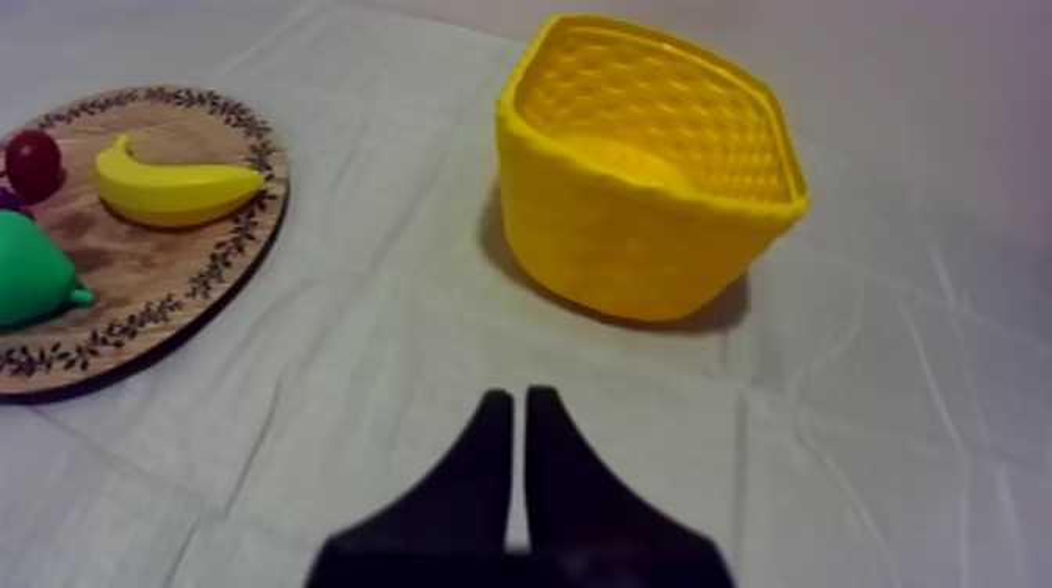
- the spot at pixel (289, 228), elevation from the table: 0.0 in
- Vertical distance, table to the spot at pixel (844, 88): 2.7 in
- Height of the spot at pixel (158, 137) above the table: 0.0 in
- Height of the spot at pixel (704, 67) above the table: 3.6 in
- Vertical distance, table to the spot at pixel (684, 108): 2.1 in
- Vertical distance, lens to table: 10.3 in
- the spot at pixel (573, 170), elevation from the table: 3.9 in
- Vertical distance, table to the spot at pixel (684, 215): 3.8 in
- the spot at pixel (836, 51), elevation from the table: 4.1 in
